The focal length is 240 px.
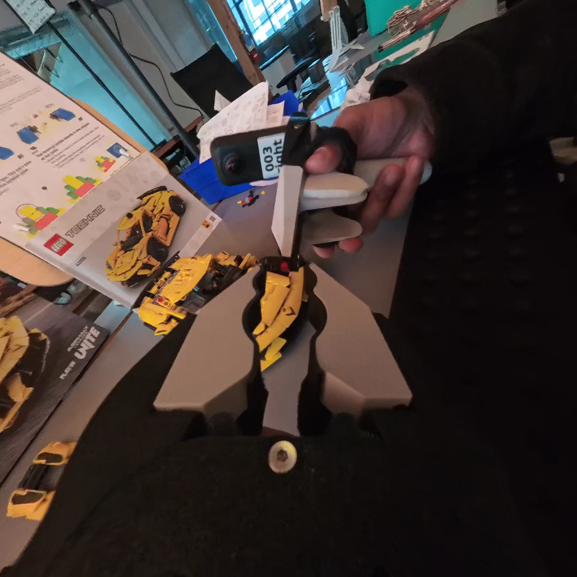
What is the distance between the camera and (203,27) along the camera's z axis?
440.7 centimetres

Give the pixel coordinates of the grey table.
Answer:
(349, 281)

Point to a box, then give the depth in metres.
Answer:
[43, 368], 0.392 metres

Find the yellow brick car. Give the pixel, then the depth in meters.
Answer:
(184,287), 0.262 meters

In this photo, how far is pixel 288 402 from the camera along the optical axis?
7.74 inches

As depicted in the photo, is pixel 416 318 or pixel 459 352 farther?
pixel 416 318

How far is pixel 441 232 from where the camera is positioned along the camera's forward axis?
19.8 cm

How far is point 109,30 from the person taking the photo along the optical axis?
0.591 meters

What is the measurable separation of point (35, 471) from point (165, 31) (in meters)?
5.840

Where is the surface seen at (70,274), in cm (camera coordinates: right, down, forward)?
(-34.0, -2.2, 37.8)

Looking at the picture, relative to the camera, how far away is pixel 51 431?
363 mm

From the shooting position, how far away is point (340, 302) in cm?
10.1

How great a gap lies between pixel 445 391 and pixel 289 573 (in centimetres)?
5.5

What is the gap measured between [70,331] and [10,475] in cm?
20.9

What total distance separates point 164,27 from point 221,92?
4.337m

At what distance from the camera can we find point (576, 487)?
0.301 feet

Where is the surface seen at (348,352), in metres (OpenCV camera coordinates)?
(0.019, 0.021, 0.078)

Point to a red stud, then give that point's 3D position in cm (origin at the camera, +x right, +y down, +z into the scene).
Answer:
(282, 266), at (-0.3, -1.3, 14.1)

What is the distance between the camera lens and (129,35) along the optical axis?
3.512m

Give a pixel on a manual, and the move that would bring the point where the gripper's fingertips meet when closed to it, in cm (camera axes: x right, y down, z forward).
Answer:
(125, 224), offset (-29.3, -10.0, 28.2)

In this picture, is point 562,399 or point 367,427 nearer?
point 367,427

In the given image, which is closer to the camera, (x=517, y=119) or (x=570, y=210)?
(x=570, y=210)
